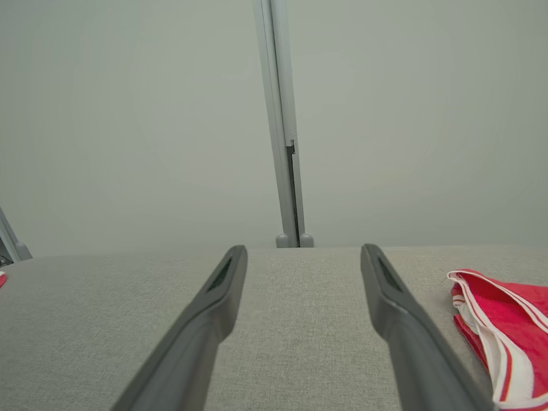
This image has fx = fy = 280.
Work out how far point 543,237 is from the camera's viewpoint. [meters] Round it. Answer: Approx. 0.64 m.
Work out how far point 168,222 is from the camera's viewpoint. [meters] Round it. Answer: Approx. 0.87 m.
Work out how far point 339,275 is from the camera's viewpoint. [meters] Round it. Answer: Approx. 0.36 m.
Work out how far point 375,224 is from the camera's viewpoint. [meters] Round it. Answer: Approx. 0.73 m.
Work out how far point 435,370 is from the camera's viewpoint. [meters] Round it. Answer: Approx. 0.06 m.
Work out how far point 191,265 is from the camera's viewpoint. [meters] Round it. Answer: Approx. 0.44 m.
